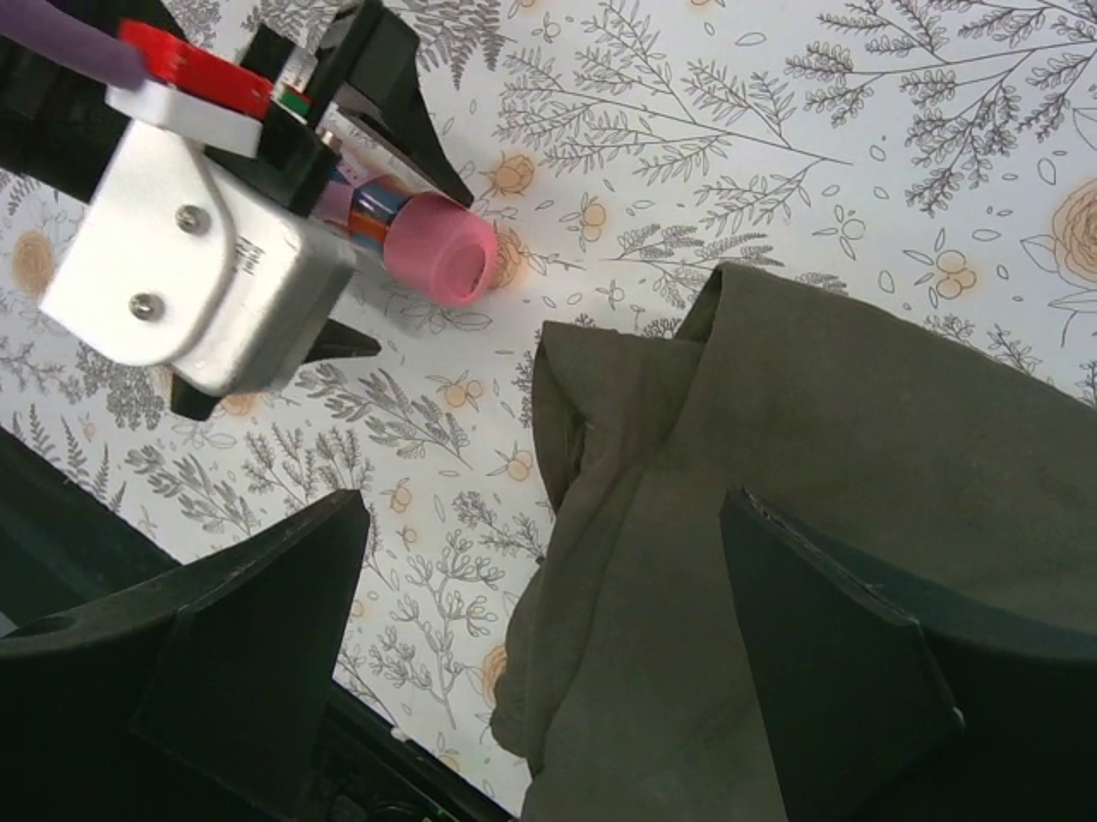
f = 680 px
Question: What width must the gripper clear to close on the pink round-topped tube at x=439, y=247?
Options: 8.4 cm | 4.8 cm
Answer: 4.8 cm

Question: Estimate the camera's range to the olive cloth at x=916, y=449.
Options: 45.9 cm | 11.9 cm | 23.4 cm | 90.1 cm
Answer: 23.4 cm

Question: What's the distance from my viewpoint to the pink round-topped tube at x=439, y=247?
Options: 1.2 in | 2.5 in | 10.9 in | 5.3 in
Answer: 10.9 in

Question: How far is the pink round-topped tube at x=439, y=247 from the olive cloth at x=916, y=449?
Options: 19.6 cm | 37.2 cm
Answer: 19.6 cm

